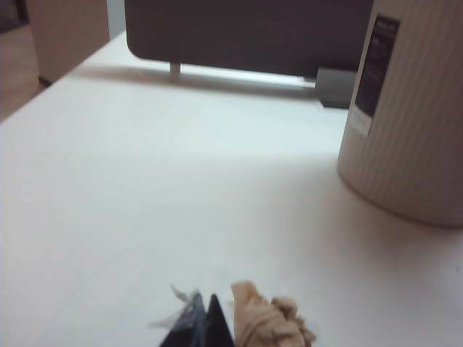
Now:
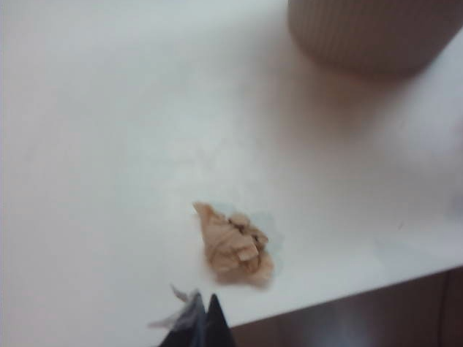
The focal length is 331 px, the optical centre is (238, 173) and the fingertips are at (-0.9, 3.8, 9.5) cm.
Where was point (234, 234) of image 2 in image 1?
[278, 316]
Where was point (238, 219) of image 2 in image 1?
[285, 300]
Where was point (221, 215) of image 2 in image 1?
[264, 296]
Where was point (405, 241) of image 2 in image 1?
out of view
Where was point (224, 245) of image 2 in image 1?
[265, 326]
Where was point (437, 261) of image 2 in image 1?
out of view
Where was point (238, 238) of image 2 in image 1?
[282, 322]
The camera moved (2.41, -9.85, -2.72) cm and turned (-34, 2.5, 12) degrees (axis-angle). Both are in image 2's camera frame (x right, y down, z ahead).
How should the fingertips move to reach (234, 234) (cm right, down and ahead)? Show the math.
In image 1: (278, 316)
Lens distortion: small
With the camera's turn undone = (278, 316) rotated by (34, -2.5, -12) degrees = (268, 103)
Disparity in y = 103 − 234 = -131 px
Pixels from centre = 103 − 173 = -70 px
Depth = (focal length × move down − pixels from centre × move ahead) ÷ disparity = (331 × (-9.85) − (-70) × (-2.72)) ÷ (-131) = (-3260.35 − 190.4) ÷ (-131) = -3450.75 ÷ (-131) = 26.3 cm
Right of the camera = (x − centre x) × depth ÷ focal length = (234 − 238) × 26.3 ÷ 331 = -0.3 cm
Down from the camera = (y − centre y) × depth ÷ focal length = (234 − 173) × 26.3 ÷ 331 = 4.8 cm
Offset = (right, down, depth) − fingertips = (-0.3, 4.8, 26.3) − (-0.9, 3.8, 9.5) = (0.6, 1.0, 16.8) cm
Between the fingers? no
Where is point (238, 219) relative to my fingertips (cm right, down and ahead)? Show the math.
In image 1: (285, 300)
Lens distortion: small
With the camera's turn undone = (285, 300) rotated by (34, -2.5, -12) degrees = (272, 87)
Disparity in y = 87 − 219 = -132 px
Pixels from centre = 87 − 173 = -86 px
Depth = (focal length × move down − pixels from centre × move ahead) ÷ disparity = (331 × (-9.85) − (-86) × (-2.72)) ÷ (-132) = (-3260.35 − 233.92) ÷ (-132) = -3494.27 ÷ (-132) = 26.5 cm
Right of the camera = (x − centre x) × depth ÷ focal length = (238 − 238) × 26.5 ÷ 331 = 0.0 cm
Down from the camera = (y − centre y) × depth ÷ focal length = (219 − 173) × 26.5 ÷ 331 = 3.7 cm
Offset = (right, down, depth) − fingertips = (0.0, 3.7, 26.5) − (-0.9, 3.8, 9.5) = (0.9, -0.1, 17.0) cm
Between the fingers? no
